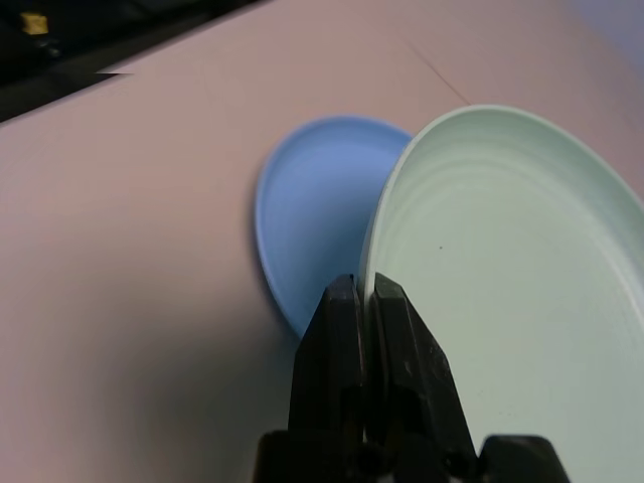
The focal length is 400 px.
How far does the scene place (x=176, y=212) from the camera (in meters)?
0.21

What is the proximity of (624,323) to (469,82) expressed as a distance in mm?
339

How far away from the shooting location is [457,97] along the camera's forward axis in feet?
1.34

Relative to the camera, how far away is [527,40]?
595 millimetres

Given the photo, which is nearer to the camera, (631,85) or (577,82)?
(577,82)

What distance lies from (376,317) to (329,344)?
0.02 meters

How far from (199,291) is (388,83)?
268 mm

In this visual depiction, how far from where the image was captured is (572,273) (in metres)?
0.18

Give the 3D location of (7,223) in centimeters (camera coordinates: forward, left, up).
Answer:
(16.9, 13.6, 0.8)

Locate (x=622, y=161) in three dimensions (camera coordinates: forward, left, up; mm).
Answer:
(555, -429, 116)

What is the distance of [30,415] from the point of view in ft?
0.47

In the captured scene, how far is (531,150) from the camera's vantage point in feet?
0.61

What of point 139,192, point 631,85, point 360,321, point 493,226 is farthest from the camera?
point 631,85

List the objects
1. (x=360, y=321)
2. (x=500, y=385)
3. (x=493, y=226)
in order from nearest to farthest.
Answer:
(x=360, y=321) → (x=500, y=385) → (x=493, y=226)

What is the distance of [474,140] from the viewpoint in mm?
173

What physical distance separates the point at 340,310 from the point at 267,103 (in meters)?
0.22

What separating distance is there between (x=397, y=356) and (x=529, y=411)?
4.18 inches

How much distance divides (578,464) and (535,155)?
13.1 cm

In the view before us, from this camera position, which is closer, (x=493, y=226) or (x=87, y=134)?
(x=493, y=226)

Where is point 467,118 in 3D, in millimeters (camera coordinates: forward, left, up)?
(163, -61, 52)

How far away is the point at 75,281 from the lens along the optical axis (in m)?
0.17

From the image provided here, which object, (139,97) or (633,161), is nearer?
(139,97)

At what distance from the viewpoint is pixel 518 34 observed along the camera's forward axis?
588mm
